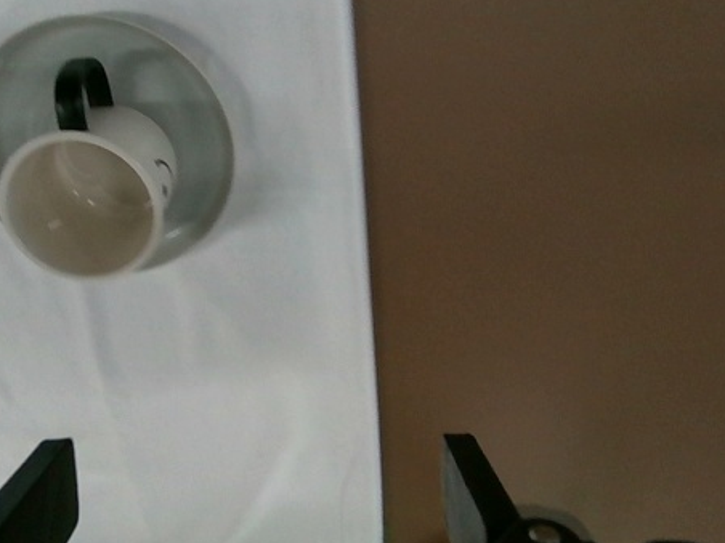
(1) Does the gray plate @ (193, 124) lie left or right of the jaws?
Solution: left
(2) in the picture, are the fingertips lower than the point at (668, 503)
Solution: no
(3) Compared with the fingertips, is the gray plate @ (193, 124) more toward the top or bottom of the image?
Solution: top
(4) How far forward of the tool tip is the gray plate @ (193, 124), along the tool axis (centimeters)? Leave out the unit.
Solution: 27.2
